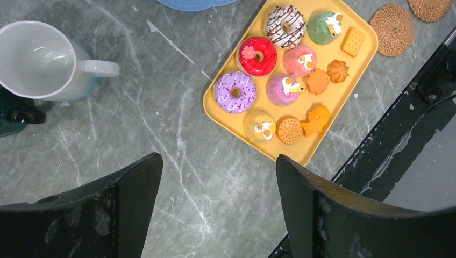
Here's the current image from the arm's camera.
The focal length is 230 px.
Starting at the middle of the photo, does the path to the yellow tray at (333,98) head towards or away from the left border? Answer: away from
Is nudging the dark green mug at (19,115) to the right in the camera frame the way to close the gap between it and the gripper? Answer: yes
Which side edge of the frame is the white mug at (49,71) farthest from: right or left? Answer: right
To drag the dark green mug at (19,115) toward the middle of the image, which side of it do you hold, left or right? Answer: right
Which side of the gripper, right or left, faces away from the white mug at (49,71) in the camera image? Answer: right
